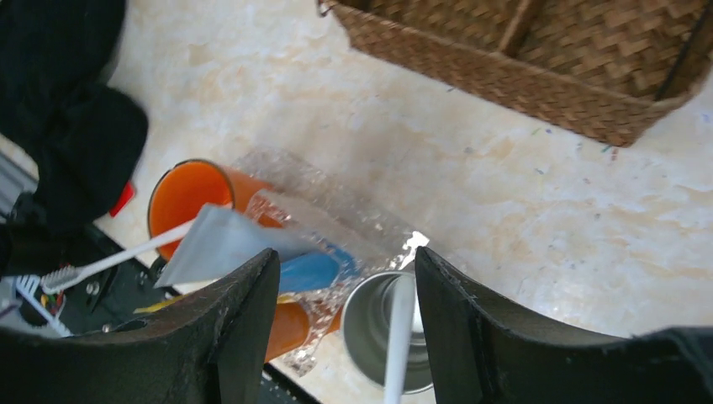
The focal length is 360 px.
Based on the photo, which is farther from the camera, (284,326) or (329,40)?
(329,40)

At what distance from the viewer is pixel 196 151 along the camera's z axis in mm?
407

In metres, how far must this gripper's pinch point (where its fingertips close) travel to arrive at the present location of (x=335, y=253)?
0.10

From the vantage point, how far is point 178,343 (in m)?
0.06

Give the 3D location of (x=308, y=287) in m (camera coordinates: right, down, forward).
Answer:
(-0.032, 0.054, 0.238)

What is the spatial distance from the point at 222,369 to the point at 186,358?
0.064 ft

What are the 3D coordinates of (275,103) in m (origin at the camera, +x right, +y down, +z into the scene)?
(-0.085, -0.105, 0.380)

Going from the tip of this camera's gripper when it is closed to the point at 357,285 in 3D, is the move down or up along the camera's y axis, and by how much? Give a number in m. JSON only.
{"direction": "down", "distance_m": 0.034}

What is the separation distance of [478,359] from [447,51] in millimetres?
237

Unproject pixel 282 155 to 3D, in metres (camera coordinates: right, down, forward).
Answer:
(-0.075, -0.050, 0.370)

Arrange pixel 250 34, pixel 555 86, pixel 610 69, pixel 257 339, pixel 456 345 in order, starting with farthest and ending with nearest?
pixel 250 34 > pixel 610 69 > pixel 555 86 > pixel 257 339 > pixel 456 345

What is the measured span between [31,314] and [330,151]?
1.474ft

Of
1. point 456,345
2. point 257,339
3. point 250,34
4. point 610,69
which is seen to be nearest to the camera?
point 456,345

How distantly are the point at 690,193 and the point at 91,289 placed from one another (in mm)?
583

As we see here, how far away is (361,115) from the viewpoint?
0.35 metres

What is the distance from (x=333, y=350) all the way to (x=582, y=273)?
22.0 cm

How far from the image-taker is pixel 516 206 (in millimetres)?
298

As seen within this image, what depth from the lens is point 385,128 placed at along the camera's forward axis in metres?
0.34

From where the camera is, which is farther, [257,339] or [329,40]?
[329,40]

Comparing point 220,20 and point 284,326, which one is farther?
point 220,20

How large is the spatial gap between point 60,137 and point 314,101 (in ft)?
1.07

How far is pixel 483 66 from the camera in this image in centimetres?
25.4

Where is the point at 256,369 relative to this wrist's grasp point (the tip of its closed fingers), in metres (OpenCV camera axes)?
(-0.027, 0.030, -0.038)

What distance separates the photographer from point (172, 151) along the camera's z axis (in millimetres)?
417

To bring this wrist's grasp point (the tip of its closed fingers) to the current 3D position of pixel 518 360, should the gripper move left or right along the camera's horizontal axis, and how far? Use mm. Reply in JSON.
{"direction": "right", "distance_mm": 30}

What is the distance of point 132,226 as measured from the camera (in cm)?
42.7

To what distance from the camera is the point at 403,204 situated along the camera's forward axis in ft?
1.07
